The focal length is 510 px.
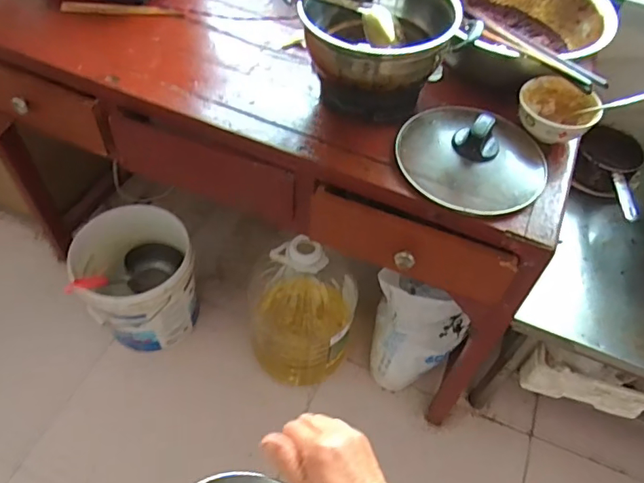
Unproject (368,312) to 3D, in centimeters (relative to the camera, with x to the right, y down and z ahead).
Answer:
(13.1, 20.0, 143.1)

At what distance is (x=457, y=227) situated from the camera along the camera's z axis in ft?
2.591

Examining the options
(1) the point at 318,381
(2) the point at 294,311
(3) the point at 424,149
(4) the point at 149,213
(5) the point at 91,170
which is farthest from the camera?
(5) the point at 91,170

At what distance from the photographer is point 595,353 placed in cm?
137.6

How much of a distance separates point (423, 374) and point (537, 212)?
0.750 metres

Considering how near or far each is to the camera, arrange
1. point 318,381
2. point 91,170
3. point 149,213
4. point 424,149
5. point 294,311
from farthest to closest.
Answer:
point 91,170 → point 318,381 → point 149,213 → point 294,311 → point 424,149

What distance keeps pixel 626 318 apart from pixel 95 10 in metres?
1.392

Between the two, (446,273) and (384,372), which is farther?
(384,372)

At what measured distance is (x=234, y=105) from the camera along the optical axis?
89.3 centimetres

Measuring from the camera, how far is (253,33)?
99.6 centimetres

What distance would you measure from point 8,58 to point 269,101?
1.575ft

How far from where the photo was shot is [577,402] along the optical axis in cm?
142.1

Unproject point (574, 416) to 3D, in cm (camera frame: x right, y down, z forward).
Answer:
(71.3, 49.4, 142.4)

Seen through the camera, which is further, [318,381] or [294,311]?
[318,381]

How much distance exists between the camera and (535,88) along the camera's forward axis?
870 millimetres

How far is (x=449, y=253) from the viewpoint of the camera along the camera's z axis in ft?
2.720

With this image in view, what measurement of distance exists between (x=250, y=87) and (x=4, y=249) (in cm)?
118.1

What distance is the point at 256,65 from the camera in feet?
3.133

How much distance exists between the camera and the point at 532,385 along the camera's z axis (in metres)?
1.430

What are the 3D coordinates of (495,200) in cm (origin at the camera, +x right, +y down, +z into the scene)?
(26.6, -6.2, 77.4)

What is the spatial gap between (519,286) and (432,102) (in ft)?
1.285

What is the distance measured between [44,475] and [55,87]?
3.014 feet

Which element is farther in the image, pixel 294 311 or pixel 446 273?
pixel 294 311
